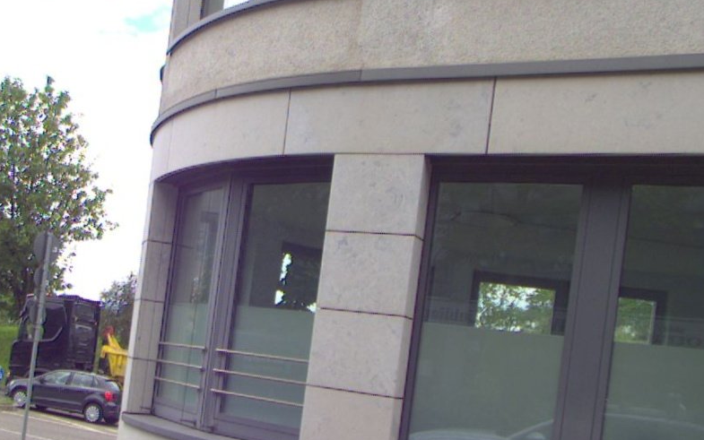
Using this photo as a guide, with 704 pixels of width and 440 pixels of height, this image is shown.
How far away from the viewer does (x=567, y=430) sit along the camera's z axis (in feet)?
18.0

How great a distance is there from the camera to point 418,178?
585cm

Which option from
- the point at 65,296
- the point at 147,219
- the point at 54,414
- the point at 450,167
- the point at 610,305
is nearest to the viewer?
the point at 610,305

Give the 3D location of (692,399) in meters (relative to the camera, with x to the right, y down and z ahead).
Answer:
(1.88, 0.99, 5.35)

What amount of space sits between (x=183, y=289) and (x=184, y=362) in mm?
630

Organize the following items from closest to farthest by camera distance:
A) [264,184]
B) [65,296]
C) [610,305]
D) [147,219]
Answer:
[610,305]
[264,184]
[147,219]
[65,296]

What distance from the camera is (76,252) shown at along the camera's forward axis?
34821 mm

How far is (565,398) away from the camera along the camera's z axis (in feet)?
18.2

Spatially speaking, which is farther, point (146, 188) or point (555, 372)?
point (146, 188)

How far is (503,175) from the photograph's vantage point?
592 cm

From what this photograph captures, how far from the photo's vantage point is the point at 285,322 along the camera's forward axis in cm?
640

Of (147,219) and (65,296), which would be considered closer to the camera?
(147,219)

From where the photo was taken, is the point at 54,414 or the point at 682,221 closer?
the point at 682,221

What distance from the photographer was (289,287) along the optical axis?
6.37 meters

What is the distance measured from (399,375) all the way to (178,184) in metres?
2.97

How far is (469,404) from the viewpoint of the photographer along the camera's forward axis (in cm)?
575

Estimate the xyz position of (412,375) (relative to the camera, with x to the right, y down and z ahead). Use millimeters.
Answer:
(384, 971, 5827)

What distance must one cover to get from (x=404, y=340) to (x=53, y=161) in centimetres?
2825

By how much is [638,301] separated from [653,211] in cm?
228

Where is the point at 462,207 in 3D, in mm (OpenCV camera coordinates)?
(957, -91, 8408)

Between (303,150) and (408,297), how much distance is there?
4.05ft

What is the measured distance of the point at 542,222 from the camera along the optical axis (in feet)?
28.4

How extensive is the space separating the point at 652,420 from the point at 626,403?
0.16 metres
